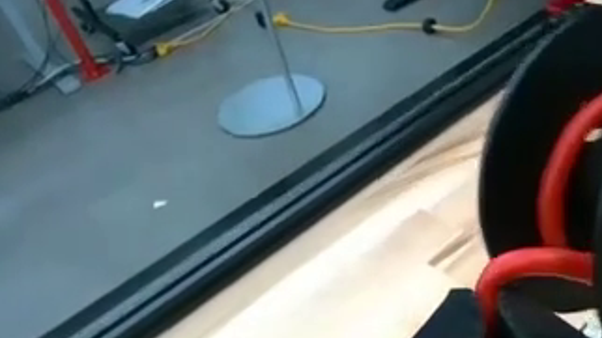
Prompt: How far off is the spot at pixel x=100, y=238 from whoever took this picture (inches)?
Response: I'd say 80.5 inches.

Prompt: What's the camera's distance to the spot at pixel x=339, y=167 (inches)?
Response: Roughly 19.3 inches from the viewpoint.

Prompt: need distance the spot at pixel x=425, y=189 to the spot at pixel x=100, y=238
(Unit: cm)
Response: That's roughly 174.9 centimeters.

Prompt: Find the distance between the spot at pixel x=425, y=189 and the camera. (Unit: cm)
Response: It's about 46.2 centimeters away.

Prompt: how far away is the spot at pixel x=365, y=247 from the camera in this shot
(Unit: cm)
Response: 43.0 centimeters, roughly.

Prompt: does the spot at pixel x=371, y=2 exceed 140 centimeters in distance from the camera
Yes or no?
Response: yes

